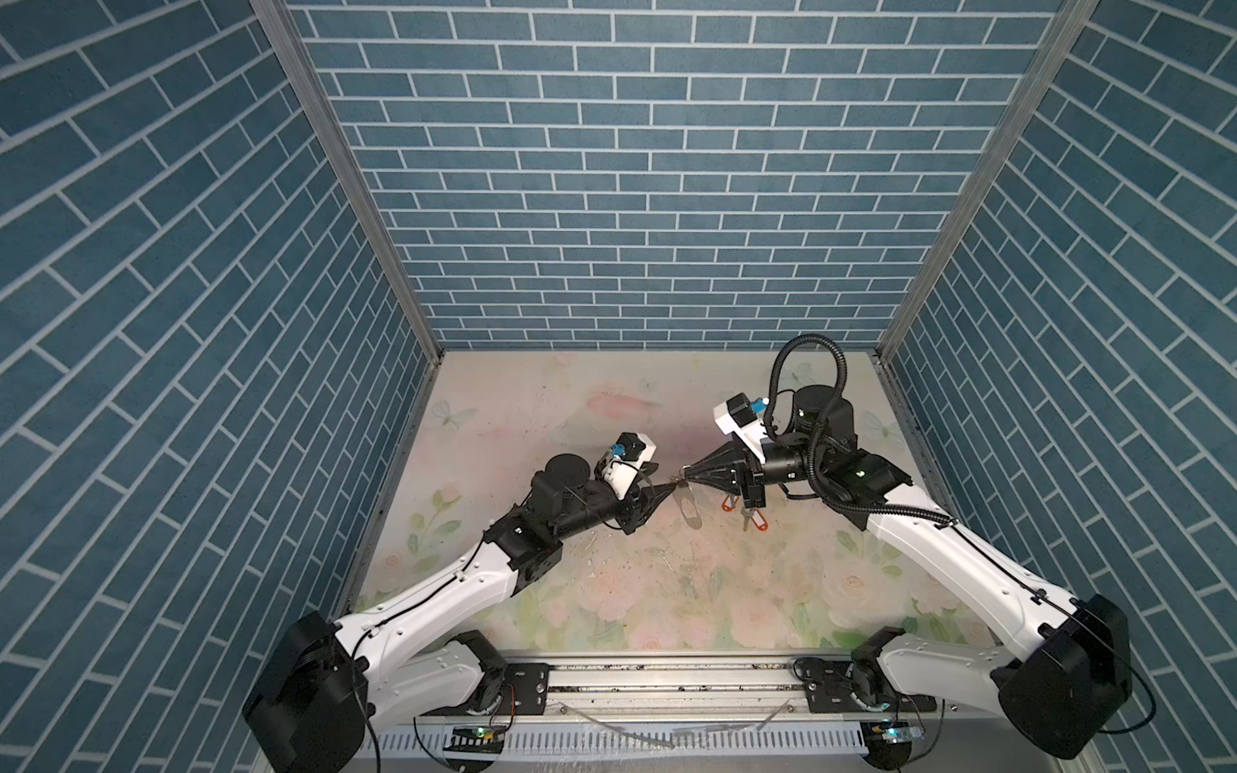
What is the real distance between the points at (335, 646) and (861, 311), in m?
1.200
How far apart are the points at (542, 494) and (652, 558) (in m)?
0.396
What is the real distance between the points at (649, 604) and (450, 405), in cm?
64.5
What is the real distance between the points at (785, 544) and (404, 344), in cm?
96.4
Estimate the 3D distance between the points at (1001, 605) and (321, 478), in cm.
98.2
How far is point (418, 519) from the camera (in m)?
0.941
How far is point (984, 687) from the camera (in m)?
0.488
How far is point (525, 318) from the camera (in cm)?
118.9
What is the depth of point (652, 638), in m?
0.806
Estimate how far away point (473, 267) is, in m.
1.072
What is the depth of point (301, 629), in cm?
42.3
